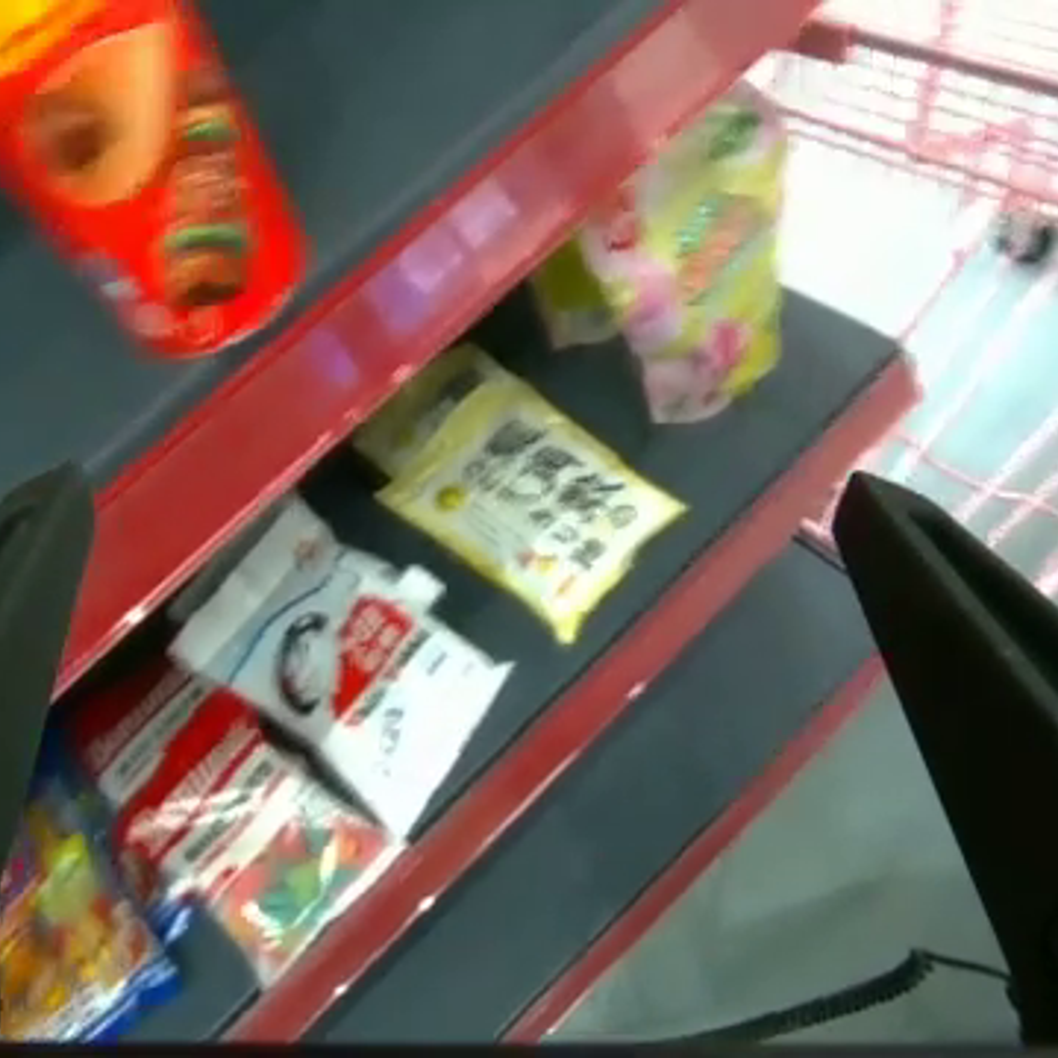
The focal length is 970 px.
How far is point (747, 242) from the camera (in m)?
0.654
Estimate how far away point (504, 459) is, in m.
0.732
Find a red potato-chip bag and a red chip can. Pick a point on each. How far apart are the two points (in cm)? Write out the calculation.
Red potato-chip bag: pixel (239, 839), depth ≈ 65.0 cm
Red chip can: pixel (83, 92), depth ≈ 23.6 cm
Offset across the image ≈ 30.6 cm
Depth offset = 65.0 - 23.6 = 41.4 cm
Distance = √(offset across the image² + depth offset²) = √(30.6² + 41.4²) = 51.5 cm
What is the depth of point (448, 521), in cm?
72.3
